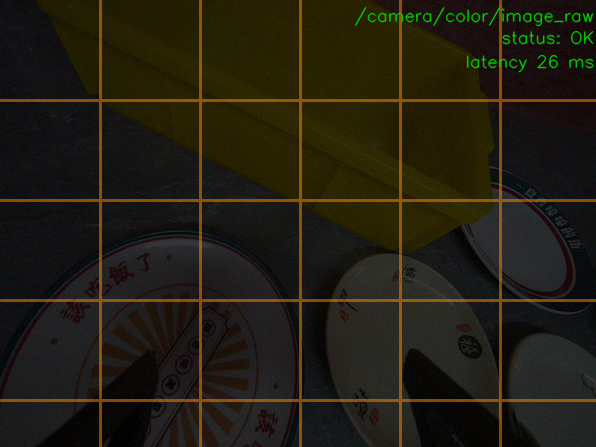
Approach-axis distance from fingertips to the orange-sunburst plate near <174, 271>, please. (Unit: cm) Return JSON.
{"result_cm": 9.9}
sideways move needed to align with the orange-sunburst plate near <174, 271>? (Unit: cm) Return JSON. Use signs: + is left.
{"left_cm": 8.1}
